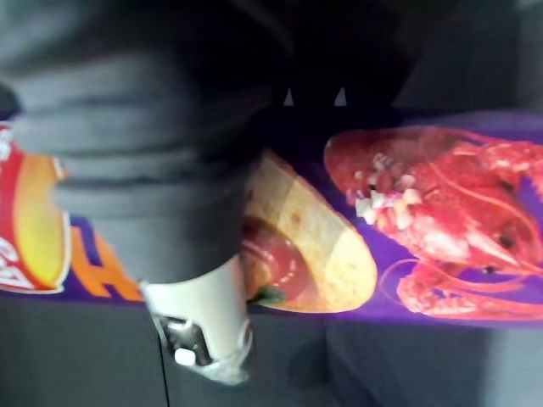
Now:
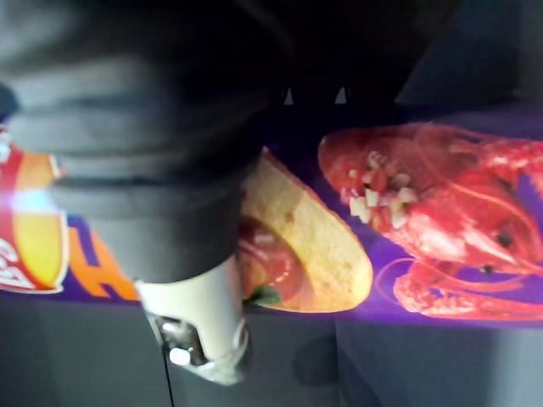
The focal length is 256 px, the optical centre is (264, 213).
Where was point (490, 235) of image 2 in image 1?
moved
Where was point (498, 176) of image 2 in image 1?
moved
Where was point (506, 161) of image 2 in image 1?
moved
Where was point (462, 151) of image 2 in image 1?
moved
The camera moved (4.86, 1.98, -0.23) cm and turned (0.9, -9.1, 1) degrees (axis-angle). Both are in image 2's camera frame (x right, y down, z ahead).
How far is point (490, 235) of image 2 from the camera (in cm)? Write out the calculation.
In image 1: it moved, so can't triangulate
Depth by eye: about 6.6 cm
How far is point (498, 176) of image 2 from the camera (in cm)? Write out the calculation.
In image 1: it moved, so can't triangulate
Depth by eye: about 6.5 cm
